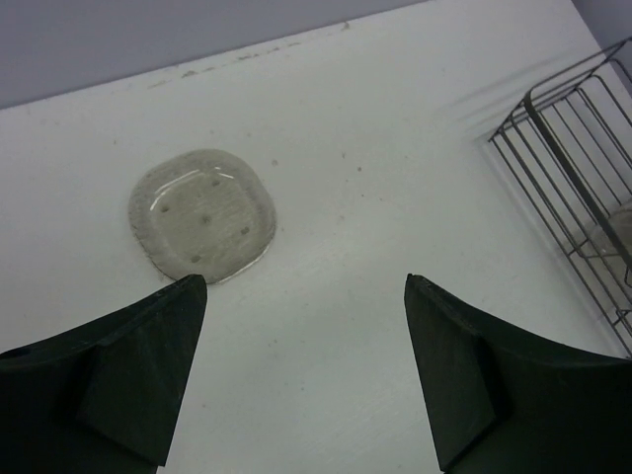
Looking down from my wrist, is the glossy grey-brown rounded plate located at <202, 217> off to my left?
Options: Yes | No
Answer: Yes
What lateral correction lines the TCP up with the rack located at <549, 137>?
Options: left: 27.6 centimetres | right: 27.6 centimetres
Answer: right: 27.6 centimetres
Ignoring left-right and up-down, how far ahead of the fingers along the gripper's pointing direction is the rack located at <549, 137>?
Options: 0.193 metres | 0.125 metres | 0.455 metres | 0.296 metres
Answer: 0.296 metres
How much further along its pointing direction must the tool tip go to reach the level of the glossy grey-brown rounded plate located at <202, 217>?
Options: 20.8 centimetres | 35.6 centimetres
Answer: 20.8 centimetres
